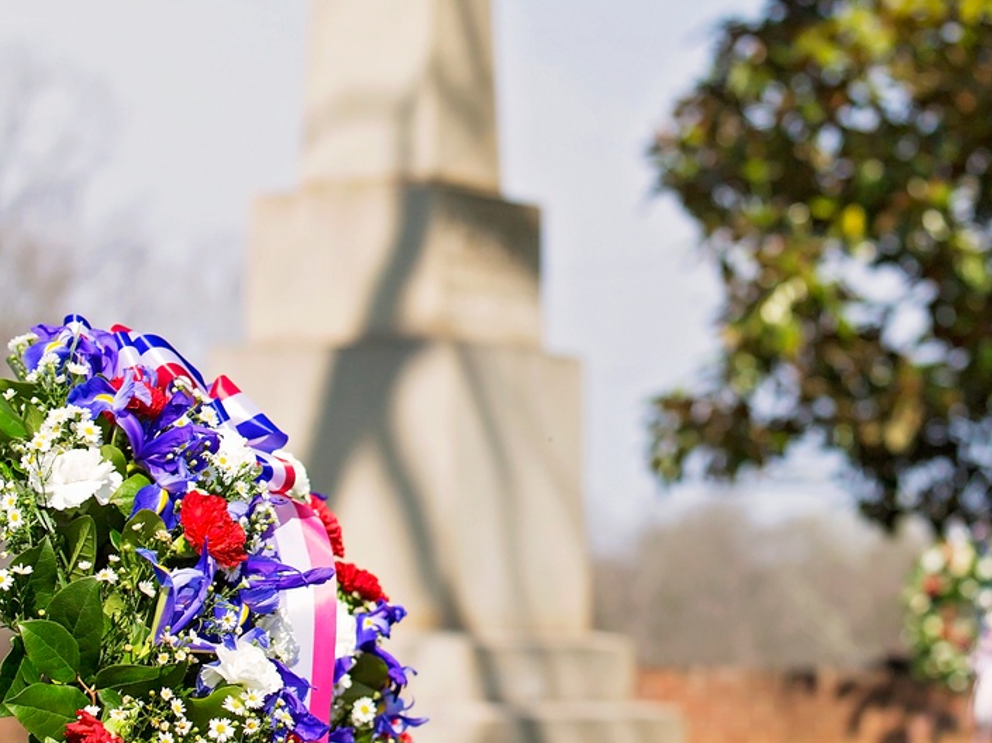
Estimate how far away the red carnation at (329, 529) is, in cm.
286.5
